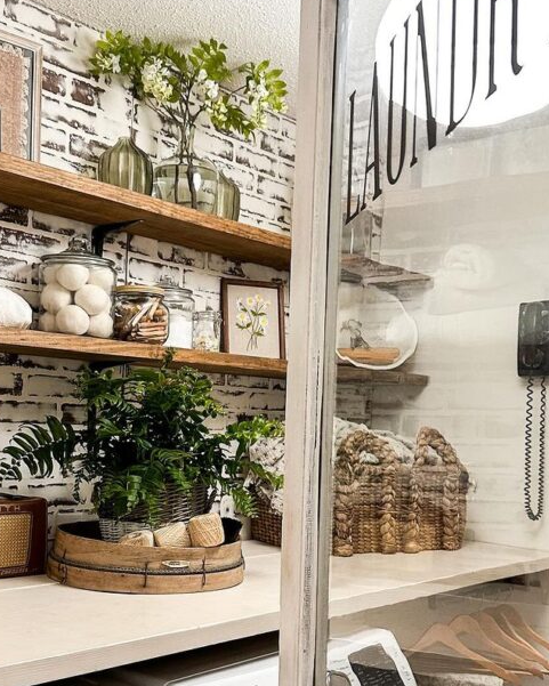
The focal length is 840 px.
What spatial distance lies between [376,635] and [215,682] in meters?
0.91

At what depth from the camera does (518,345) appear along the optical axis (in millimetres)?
506

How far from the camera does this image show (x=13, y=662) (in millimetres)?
1257

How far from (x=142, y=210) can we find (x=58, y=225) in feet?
0.85

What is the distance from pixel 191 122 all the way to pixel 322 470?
180cm

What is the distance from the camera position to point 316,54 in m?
0.96

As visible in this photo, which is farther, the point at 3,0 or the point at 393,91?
the point at 3,0

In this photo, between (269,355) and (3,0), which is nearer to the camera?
(3,0)

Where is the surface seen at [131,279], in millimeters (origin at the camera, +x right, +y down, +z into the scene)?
(-407, -180, 2398)

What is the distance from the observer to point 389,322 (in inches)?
28.8

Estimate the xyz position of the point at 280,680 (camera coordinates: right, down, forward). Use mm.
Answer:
(7, 391, 945)

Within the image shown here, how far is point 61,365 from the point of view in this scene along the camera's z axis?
2223 mm

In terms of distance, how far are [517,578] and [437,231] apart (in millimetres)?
267

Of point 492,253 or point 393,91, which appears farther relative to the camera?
point 393,91

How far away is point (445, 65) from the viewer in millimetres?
645

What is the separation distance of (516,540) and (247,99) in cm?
223

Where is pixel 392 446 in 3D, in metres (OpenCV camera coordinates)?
(0.10, 0.09, 0.72)

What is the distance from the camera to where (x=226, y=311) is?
8.72 feet

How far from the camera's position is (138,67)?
2342 millimetres

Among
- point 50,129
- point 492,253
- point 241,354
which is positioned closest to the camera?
point 492,253

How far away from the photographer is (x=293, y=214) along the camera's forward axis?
99cm

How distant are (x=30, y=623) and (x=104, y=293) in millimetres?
847

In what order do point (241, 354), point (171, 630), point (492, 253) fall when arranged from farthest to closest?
point (241, 354)
point (171, 630)
point (492, 253)
